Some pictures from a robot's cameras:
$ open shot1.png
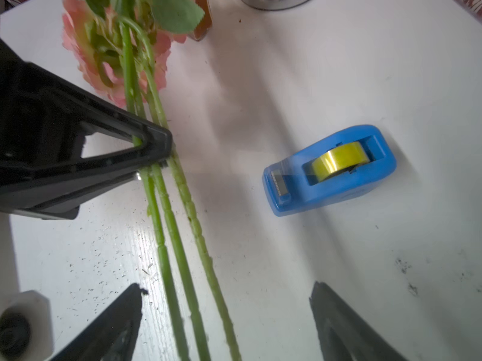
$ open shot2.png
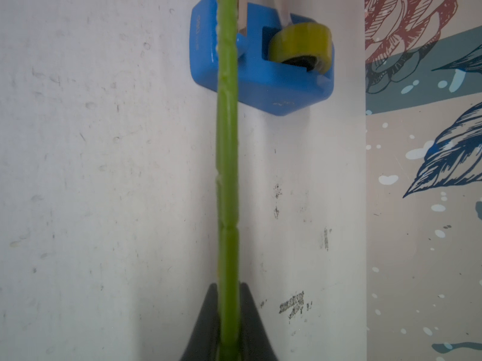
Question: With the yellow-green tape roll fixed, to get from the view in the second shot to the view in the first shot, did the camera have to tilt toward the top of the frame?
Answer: yes

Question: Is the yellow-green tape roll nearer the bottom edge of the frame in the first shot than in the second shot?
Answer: yes

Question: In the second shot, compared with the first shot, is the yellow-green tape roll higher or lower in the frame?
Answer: higher

